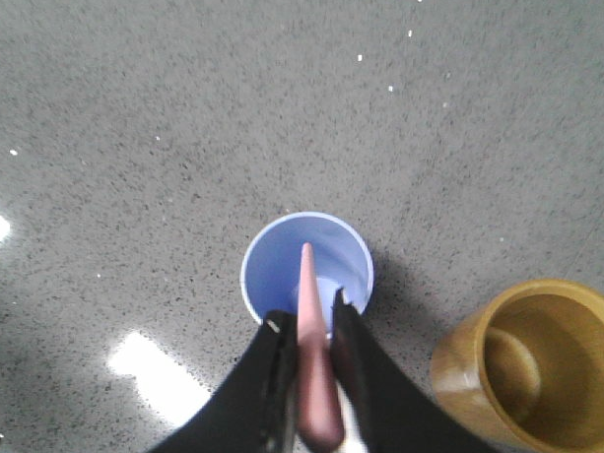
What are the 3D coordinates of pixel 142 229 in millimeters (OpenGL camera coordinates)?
(-138, -3, -421)

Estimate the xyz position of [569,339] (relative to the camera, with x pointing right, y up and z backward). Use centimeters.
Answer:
(15.3, -6.4, -28.2)

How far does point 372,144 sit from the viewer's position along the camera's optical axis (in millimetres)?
432

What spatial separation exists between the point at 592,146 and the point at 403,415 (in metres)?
0.424

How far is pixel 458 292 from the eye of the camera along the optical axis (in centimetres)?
37.7

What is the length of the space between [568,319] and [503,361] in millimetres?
81

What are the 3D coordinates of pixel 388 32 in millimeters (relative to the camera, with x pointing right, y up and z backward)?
(85, 190, -474)

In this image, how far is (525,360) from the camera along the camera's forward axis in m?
0.333

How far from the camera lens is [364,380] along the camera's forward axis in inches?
3.20

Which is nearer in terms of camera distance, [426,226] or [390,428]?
[390,428]

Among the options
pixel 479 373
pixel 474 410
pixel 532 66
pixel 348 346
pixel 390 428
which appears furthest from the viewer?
pixel 532 66

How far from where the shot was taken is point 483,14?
0.473 metres

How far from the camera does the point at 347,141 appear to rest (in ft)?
1.427

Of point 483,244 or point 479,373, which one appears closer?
point 479,373

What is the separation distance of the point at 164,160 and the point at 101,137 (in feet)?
0.221

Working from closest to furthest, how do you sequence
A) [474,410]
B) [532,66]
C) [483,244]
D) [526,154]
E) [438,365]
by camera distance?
[474,410], [438,365], [483,244], [526,154], [532,66]

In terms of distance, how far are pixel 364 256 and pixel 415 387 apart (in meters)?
0.209

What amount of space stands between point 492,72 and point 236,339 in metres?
0.330

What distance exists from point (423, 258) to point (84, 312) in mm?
278

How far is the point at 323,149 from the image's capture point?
434mm

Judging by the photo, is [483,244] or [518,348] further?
[483,244]

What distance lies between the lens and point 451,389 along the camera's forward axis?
0.948 feet

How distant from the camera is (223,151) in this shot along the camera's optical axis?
442mm
